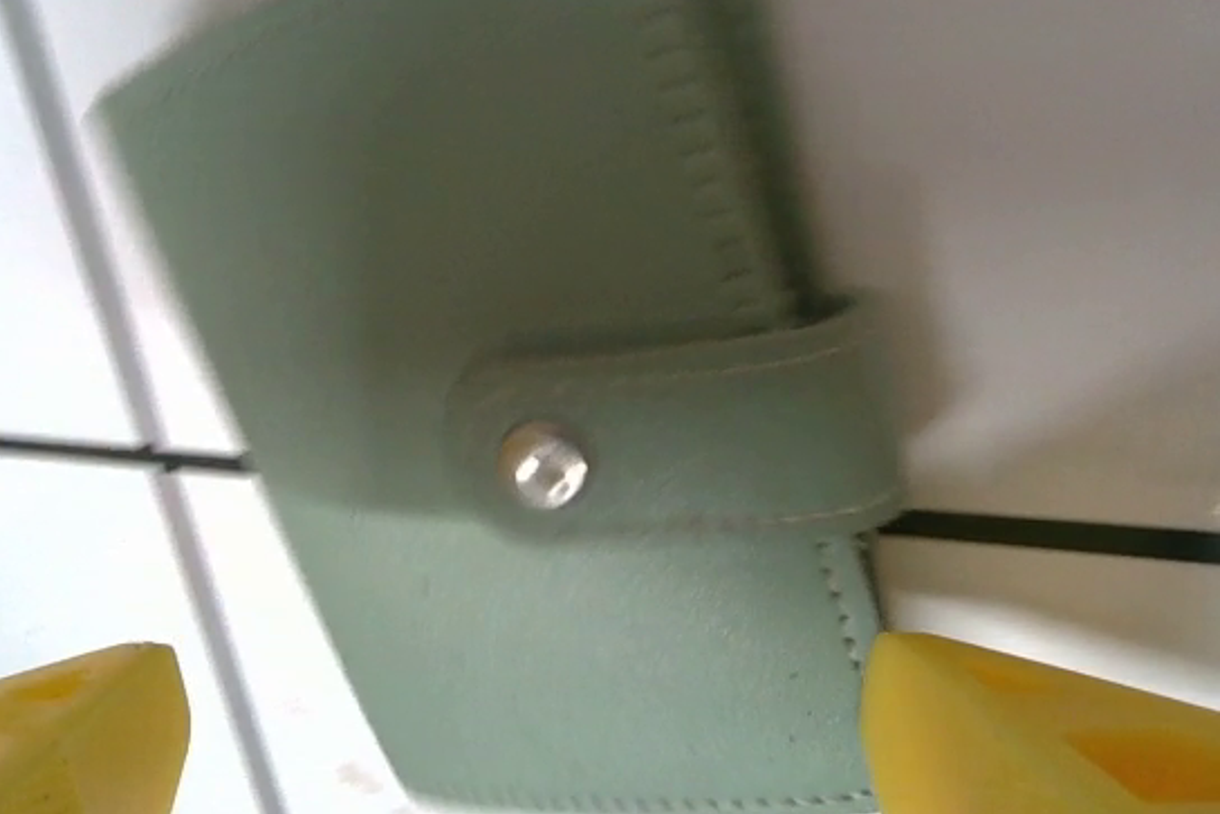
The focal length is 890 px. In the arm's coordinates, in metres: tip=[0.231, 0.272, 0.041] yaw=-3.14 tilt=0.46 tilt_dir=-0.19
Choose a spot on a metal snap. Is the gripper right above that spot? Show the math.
Metal snap: at (543, 465)
Spot straight below the gripper: (576, 600)
Offset right in the image ≈ -0.002 m
Offset up in the image ≈ 0.020 m
Image right, in the arm's axes = (cos(yaw), sin(yaw)) = (cos(-3.14), sin(-3.14)) = (-1.000, -0.002)
Image up, in the arm's axes = (-sin(yaw), cos(yaw)) = (0.002, -1.000)
Move = offset right · image right + offset up · image up = -0.002 · (-1.000, -0.002) + 0.020 · (0.002, -1.000) = (0.002, -0.020) m
New position = tip + move = (0.231, 0.272) + (0.002, -0.020) = (0.233, 0.252) m
Length of the move = √(0.002² + (-0.020)²) = 0.02010 m
Lined up (within 0.02 m)? 0.02010 ≥ 0.02, so no
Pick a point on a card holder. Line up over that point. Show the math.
Card holder: at (481, 371)
Spot straight below the gripper: (576, 600)
Offset right in the image ≈ -0.010 m
Offset up in the image ≈ 0.029 m
Image right, in the arm's axes = (cos(yaw), sin(yaw)) = (cos(-3.14), sin(-3.14)) = (-1.000, -0.002)
Image up, in the arm's axes = (-sin(yaw), cos(yaw)) = (0.002, -1.000)
Move = offset right · image right + offset up · image up = -0.010 · (-1.000, -0.002) + 0.029 · (0.002, -1.000) = (0.010, -0.029) m
New position = tip + move = (0.231, 0.272) + (0.010, -0.029) = (0.241, 0.243) m
Length of the move = √(0.010² + (-0.029)²) = 0.031 m
Lined up to begin with (within 0.02 m)? 0.031 ≥ 0.02, so no
